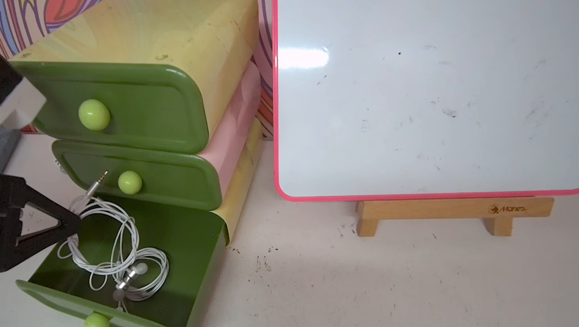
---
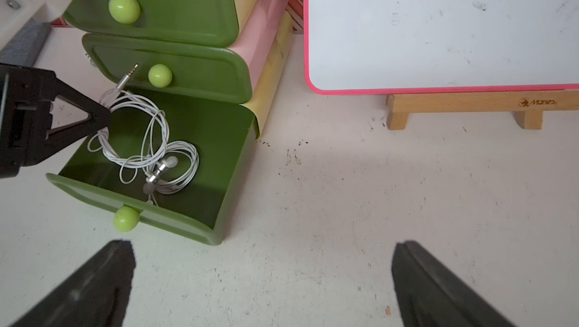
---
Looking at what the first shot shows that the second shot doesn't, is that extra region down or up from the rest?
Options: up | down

up

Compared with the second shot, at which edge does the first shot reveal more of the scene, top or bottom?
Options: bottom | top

top

